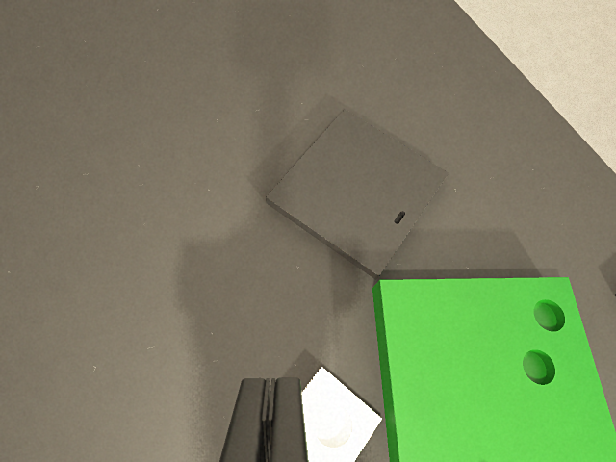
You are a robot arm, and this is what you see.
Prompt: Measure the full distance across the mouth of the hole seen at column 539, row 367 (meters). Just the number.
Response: 0.029

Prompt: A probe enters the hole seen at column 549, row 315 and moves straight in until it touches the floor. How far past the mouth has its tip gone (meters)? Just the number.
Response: 0.012

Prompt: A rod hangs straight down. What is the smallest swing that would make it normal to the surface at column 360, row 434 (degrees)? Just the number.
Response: 0

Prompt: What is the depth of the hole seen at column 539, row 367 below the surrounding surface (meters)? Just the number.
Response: 0.012

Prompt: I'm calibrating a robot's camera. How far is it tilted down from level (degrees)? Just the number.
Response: 67

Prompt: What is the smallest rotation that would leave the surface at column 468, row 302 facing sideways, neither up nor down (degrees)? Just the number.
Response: 90

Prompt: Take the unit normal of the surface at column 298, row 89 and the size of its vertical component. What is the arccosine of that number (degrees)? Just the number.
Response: 0

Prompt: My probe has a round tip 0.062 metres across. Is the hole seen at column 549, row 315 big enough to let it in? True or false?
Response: False.

